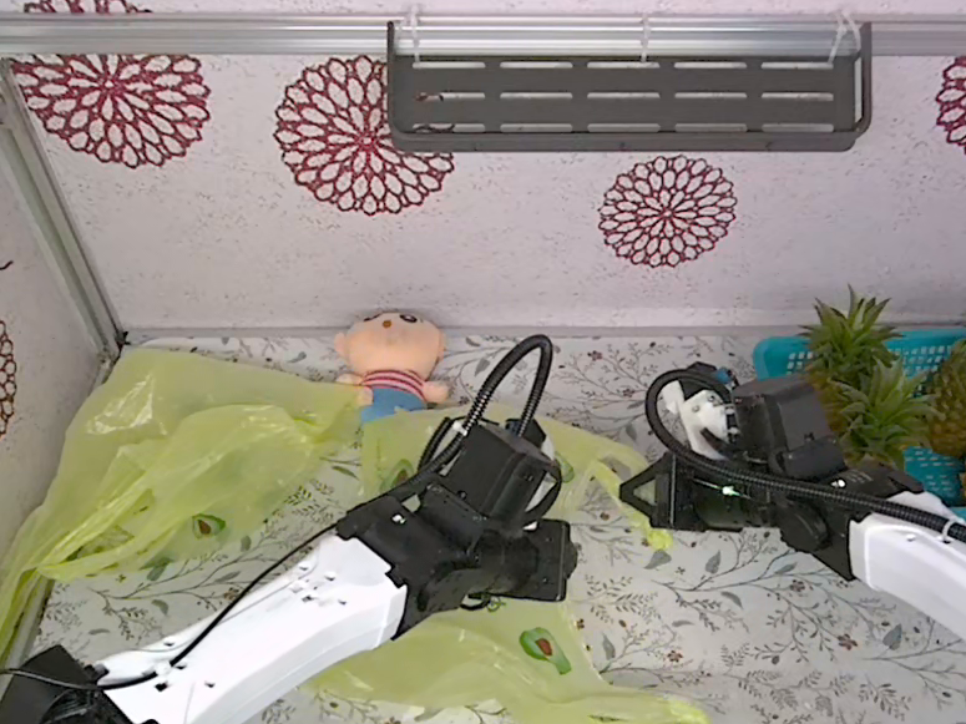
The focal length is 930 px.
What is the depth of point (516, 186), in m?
1.12
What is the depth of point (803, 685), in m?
0.93
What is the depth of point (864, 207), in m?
1.14
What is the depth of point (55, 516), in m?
1.04
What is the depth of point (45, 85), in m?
1.00
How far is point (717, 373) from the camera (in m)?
0.82
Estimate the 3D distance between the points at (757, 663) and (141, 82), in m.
0.90
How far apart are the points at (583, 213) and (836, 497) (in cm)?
61.2
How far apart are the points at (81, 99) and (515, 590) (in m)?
0.73
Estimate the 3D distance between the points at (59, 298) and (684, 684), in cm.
89.5
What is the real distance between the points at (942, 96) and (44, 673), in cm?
103.4
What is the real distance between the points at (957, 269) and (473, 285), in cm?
63.6
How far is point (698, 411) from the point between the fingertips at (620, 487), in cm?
11.1
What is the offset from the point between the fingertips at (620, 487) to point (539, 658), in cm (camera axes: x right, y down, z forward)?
-7.8, 14.8, -5.3
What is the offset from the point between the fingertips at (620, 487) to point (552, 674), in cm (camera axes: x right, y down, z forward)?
-6.7, 15.9, -6.6
